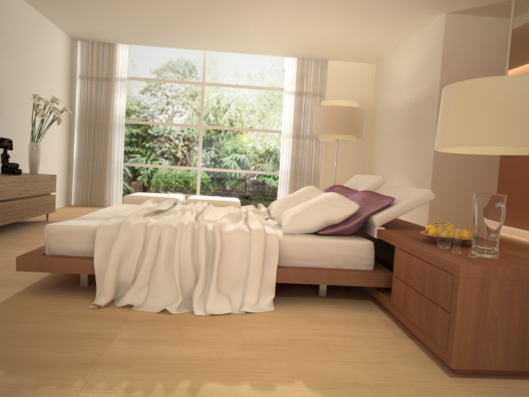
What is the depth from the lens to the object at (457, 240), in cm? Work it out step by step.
Opposite edges: (459, 224), (457, 253)
True size across the view ≈ 15.7 cm
Size in the image = sqrt((459 - 457)^2 + (253 - 224)^2) = 29 px
Focal length ≈ 460 px
Depth = focal length * true size / size in the image = 460 * 15.7 / 29 = 249.0 cm
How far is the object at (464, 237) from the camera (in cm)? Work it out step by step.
Opposite edges: (425, 230), (469, 236)
True size across the view ≈ 27.1 cm
Size in the image = sqrt((469 - 425)^2 + (236 - 230)^2) = 44 px
Depth = focal length * true size / size in the image = 460 * 27.1 / 44 = 283.3 cm
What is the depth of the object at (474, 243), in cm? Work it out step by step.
Opposite edges: (475, 226), (473, 257)
True size across the view ≈ 15.9 cm
Size in the image = sqrt((475 - 473)^2 + (257 - 226)^2) = 31 px
Depth = focal length * true size / size in the image = 460 * 15.9 / 31 = 235.9 cm
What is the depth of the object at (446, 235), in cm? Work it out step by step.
Opposite edges: (445, 222), (443, 248)
True size across the view ≈ 15.0 cm
Size in the image = sqrt((445 - 443)^2 + (248 - 222)^2) = 26 px
Depth = focal length * true size / size in the image = 460 * 15.0 / 26 = 265.4 cm
